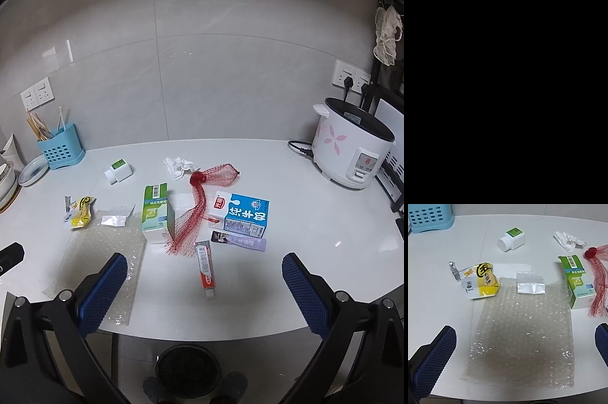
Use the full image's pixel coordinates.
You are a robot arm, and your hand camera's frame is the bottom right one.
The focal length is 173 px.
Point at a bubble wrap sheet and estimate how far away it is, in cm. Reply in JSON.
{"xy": [524, 334], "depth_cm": 31.8}
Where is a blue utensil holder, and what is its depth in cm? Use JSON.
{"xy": [428, 213], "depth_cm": 44.9}
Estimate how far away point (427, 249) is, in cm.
44.8
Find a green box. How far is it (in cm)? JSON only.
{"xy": [576, 281], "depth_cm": 34.7}
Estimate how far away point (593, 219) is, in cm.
60.1
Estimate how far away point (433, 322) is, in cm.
31.4
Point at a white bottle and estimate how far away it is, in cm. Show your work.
Position in the image: (513, 239)
Edges: (498, 247), (524, 233)
Size in the image = sqrt((524 - 498)^2 + (247 - 233)^2) = 30 px
Real size ≈ 7.8 cm
Depth = focal length * real size / size in the image = 173 * 7.8 / 30 = 45.0 cm
